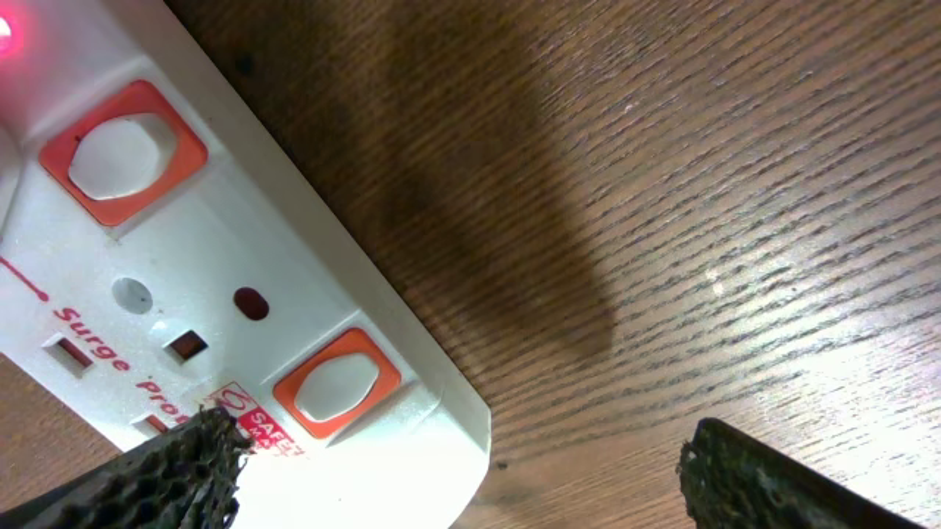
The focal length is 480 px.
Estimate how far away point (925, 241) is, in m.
0.100
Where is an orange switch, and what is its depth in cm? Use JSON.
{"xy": [347, 376], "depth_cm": 9.3}
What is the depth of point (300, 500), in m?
0.104
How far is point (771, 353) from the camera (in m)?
0.113
